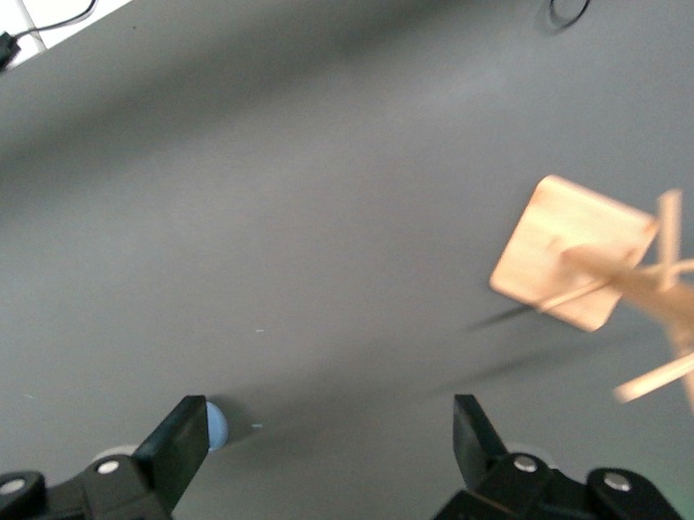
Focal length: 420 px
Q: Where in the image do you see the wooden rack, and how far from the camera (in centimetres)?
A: (608, 271), 42 centimetres
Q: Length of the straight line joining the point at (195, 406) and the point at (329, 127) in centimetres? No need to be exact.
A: ~49 centimetres
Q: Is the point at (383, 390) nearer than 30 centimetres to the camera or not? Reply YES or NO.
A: NO
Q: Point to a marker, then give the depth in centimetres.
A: not visible
